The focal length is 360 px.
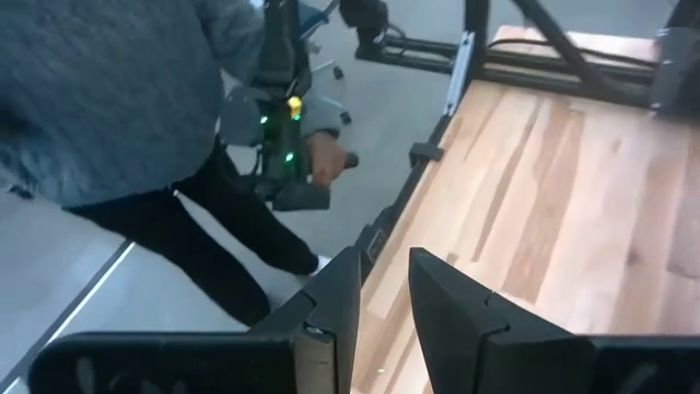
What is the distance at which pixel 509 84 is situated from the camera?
701mm

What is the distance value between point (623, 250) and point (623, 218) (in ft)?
0.169

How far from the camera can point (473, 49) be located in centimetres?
66.2

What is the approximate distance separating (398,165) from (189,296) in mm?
1144

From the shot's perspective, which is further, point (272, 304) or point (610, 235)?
point (272, 304)

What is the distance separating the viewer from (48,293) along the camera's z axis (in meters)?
1.814

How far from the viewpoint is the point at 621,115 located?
0.606m

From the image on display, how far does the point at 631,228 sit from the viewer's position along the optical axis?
19.95 inches

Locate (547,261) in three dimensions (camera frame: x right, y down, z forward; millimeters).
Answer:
(285, 91, 511)

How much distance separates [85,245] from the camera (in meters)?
1.938

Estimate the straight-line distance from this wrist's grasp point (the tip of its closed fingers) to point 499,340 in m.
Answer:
0.055

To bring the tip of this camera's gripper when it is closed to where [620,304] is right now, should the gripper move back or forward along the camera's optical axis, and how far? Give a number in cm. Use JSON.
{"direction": "forward", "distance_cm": 35.0}

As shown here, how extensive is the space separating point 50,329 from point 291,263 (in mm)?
1365

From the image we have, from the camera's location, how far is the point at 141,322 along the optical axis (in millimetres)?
1596

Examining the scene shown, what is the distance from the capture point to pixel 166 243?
0.823 m

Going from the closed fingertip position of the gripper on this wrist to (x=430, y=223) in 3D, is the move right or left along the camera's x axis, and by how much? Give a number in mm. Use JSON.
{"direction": "right", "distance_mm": 120}

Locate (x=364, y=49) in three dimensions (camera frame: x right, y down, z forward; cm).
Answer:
(3.2, -34.5, 82.1)

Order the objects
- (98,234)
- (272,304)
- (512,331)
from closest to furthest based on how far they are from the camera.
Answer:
(512,331), (272,304), (98,234)

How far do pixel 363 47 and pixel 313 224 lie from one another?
97.9cm

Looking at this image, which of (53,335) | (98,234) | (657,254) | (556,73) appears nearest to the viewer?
(657,254)

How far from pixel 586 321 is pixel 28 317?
93.10 inches

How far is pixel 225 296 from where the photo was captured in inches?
42.06

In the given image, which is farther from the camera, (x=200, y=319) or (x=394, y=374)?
(x=200, y=319)

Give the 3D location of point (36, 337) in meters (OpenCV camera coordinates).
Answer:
(-1.511, 0.669, 1.687)

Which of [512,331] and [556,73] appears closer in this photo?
[512,331]

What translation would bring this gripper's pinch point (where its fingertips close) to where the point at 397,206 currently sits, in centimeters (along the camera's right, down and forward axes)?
(7.0, -0.5, 50.8)

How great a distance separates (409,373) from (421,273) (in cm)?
44.6
